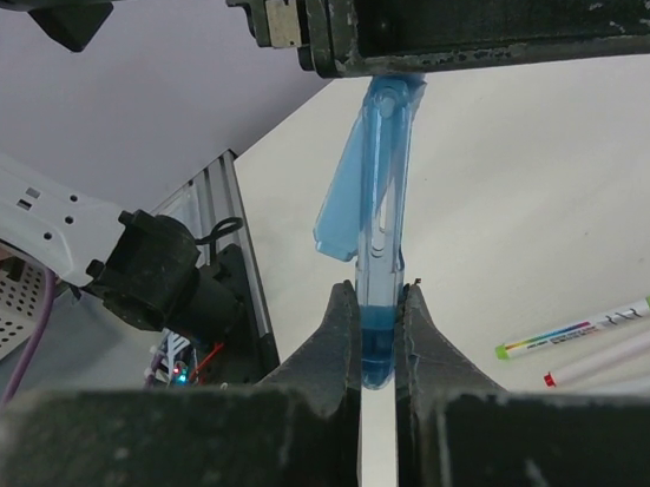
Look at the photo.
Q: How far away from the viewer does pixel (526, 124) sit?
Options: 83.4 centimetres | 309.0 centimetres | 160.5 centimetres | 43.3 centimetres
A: 43.3 centimetres
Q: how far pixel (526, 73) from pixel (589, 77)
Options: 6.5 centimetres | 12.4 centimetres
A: 6.5 centimetres
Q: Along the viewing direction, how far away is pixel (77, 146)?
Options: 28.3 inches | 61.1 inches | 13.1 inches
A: 28.3 inches
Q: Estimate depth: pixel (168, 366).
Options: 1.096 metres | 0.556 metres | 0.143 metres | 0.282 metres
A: 0.556 metres
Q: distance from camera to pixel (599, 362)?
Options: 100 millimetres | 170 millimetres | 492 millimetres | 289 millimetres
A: 289 millimetres
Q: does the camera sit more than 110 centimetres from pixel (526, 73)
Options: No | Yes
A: No
